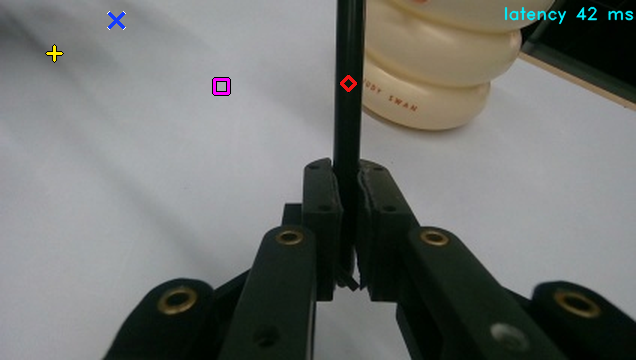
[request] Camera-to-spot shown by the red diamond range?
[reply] It's about 0.08 m away.
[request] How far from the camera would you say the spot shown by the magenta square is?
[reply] The spot shown by the magenta square sits about 0.20 m away.
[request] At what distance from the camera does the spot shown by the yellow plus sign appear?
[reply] About 0.19 m from the camera.
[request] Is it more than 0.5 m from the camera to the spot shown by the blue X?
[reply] no
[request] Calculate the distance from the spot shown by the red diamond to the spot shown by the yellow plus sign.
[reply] The distance is about 0.21 m.
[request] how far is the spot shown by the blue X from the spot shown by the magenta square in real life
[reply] Best guess: 0.10 m.
